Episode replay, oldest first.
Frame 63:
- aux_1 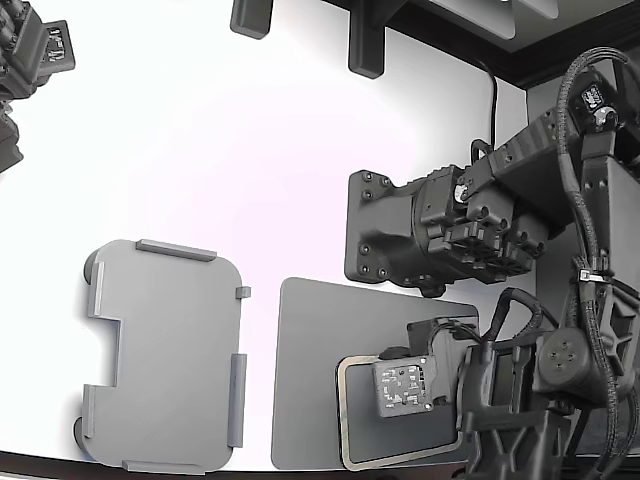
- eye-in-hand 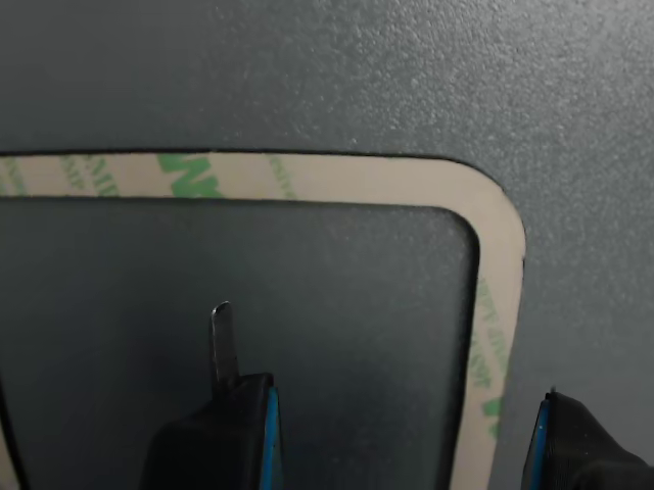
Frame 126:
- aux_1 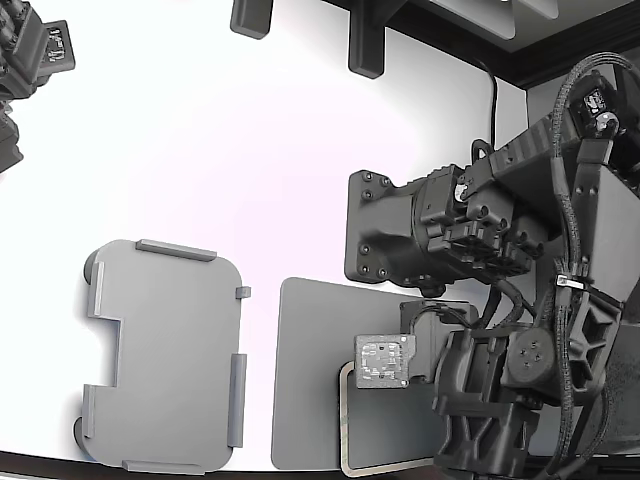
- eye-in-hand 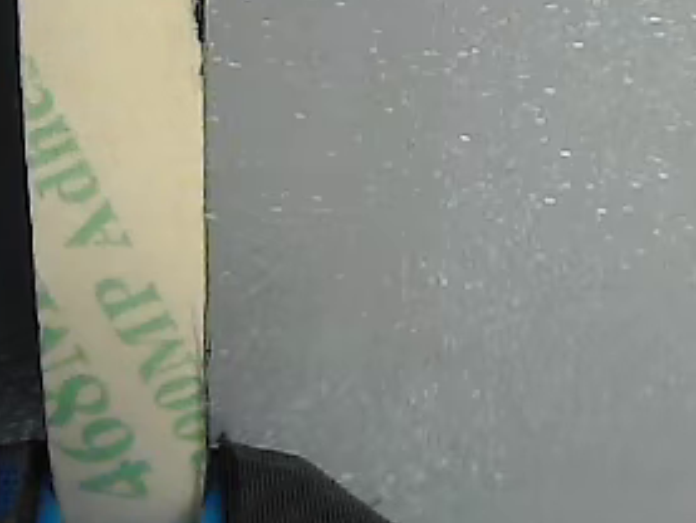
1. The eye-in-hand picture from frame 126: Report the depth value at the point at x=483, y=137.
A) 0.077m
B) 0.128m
B)
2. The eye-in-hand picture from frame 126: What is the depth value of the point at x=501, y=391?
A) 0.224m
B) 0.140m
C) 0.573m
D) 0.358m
B)
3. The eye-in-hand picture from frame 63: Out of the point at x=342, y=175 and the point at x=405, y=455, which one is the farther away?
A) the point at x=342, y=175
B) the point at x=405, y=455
B)
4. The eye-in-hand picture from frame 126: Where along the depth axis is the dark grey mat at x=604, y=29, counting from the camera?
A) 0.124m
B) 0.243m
A)
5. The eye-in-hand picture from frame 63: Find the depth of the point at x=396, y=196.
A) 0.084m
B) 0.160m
B)
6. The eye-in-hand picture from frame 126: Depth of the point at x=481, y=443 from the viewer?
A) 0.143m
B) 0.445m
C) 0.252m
A)
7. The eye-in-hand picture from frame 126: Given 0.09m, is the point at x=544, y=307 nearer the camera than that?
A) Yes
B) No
B)
